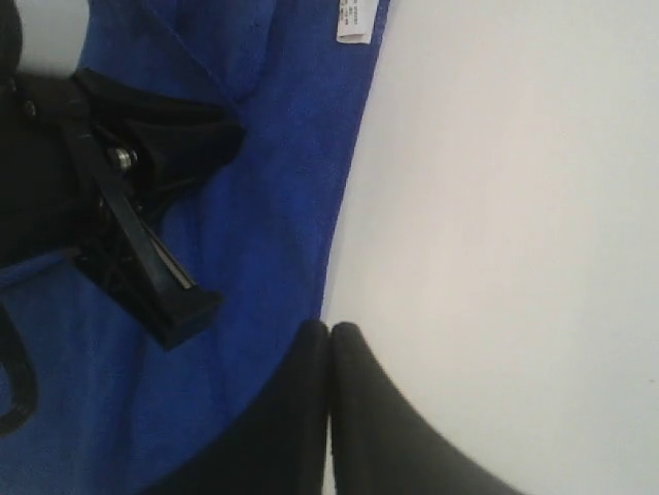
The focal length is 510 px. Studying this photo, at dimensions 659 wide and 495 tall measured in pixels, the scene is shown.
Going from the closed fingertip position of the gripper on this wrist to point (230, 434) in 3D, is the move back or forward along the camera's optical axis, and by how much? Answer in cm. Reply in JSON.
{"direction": "back", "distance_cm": 4.8}

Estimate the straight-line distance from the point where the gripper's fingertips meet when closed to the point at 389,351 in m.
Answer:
0.112

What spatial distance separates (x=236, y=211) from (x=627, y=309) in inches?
7.00

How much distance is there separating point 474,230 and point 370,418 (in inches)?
6.30

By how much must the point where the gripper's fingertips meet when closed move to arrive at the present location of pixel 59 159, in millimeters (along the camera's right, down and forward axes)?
(-88, -54, 48)

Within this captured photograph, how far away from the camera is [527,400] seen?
0.675ft

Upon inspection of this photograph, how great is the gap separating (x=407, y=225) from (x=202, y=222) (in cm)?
10.5

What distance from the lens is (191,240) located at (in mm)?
261

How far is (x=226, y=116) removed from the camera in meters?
0.260

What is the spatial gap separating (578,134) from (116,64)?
23.6 centimetres

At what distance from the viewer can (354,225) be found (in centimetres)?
24.1

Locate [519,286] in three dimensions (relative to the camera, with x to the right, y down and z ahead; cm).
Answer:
(8.0, 2.5, 21.4)

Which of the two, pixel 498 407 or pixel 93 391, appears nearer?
pixel 498 407

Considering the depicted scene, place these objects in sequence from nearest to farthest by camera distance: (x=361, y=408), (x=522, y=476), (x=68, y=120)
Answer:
(x=361, y=408), (x=68, y=120), (x=522, y=476)

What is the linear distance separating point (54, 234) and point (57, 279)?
13.6cm

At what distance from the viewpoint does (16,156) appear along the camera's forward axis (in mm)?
159

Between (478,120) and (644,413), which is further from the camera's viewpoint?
(478,120)

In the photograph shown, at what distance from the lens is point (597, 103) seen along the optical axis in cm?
21.7

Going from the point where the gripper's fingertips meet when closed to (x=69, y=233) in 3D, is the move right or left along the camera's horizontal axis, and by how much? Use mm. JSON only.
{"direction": "left", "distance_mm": 85}

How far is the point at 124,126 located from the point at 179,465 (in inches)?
6.20

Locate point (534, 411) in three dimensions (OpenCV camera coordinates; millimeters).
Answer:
(82, 74, 204)

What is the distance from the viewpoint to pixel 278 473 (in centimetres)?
6.2

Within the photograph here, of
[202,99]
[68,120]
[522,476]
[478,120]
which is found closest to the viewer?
[68,120]

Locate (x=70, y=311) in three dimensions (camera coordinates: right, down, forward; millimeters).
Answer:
(-138, 46, 274)

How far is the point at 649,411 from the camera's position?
192 mm

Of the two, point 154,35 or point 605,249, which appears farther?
point 154,35

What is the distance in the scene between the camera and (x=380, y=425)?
0.075 m
